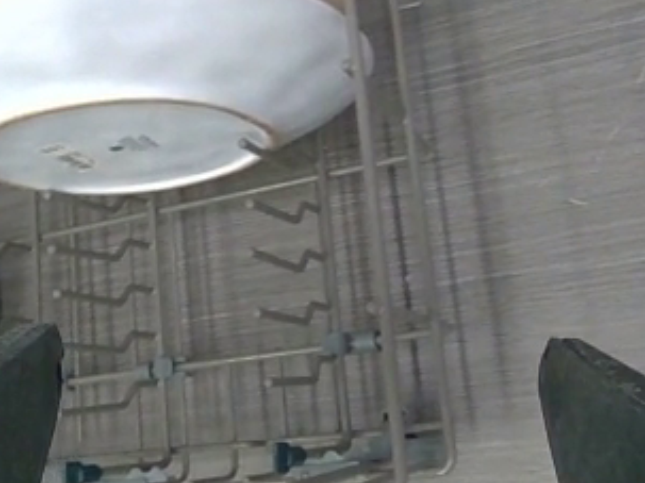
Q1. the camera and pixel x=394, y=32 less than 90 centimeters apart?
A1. Yep

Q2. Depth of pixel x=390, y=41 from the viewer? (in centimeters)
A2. Its depth is about 47.2 centimeters.

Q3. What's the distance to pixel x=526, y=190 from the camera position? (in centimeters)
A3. Maybe 43.3 centimeters.

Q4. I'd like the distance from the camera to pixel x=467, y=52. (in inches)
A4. Depth: 18.0 inches.

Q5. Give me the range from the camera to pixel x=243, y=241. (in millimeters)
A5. The depth is 485 millimeters.

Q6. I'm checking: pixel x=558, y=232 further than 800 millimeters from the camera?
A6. Nope

